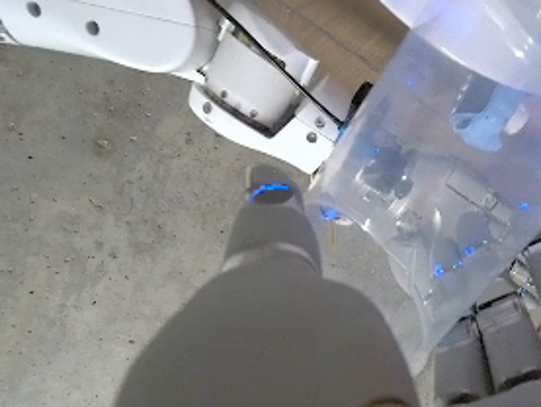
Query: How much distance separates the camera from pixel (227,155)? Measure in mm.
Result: 802 mm
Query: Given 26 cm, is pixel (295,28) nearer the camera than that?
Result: no
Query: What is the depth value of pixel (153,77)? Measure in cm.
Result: 78.4 cm
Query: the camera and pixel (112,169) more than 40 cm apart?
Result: yes
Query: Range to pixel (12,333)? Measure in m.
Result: 0.826 m
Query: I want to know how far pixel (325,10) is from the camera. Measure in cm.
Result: 48.9 cm
